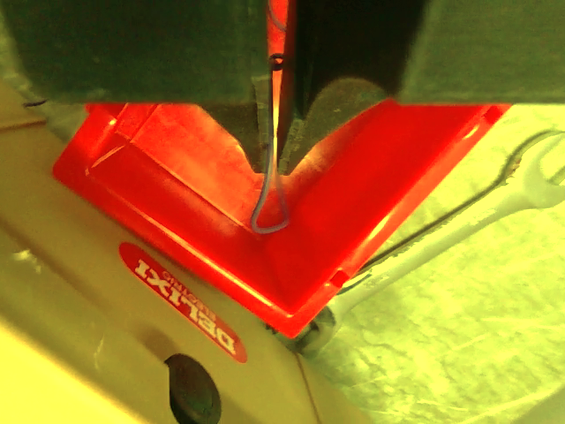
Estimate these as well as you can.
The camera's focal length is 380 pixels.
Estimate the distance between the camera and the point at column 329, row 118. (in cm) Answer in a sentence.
The point at column 329, row 118 appears at a camera distance of 9.0 cm.

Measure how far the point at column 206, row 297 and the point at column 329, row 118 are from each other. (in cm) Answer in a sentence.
The Euclidean distance from the point at column 206, row 297 to the point at column 329, row 118 measures 13.1 cm.

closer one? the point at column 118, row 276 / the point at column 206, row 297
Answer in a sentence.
Of the point at column 118, row 276 and the point at column 206, row 297, the lower depth value goes to the point at column 118, row 276.

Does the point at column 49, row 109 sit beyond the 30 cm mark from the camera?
Nope.

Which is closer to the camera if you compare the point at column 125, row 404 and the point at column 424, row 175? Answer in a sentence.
Of the point at column 125, row 404 and the point at column 424, row 175, the camera is closer to the point at column 125, row 404.

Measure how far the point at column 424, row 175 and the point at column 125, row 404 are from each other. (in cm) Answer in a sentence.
The distance of the point at column 424, row 175 from the point at column 125, row 404 is about 13.5 cm.

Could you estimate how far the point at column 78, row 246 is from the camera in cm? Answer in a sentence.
From the viewpoint of this photo, the point at column 78, row 246 is 12.6 cm away.

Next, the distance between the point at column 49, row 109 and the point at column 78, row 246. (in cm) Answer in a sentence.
In the real scene, the point at column 49, row 109 and the point at column 78, row 246 are separated by 10.8 cm, point to point.

